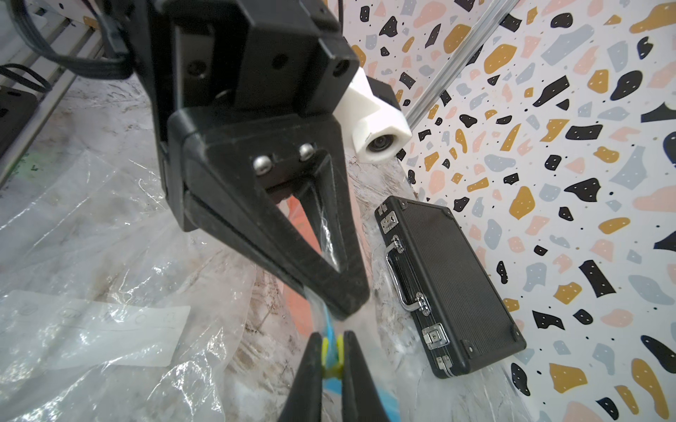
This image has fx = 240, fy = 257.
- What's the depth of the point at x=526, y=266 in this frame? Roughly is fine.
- 19 inches.
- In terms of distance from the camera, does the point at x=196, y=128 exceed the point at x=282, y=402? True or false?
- False.
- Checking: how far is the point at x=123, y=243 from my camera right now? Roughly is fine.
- 10 inches.
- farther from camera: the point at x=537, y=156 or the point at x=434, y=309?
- The point at x=537, y=156.
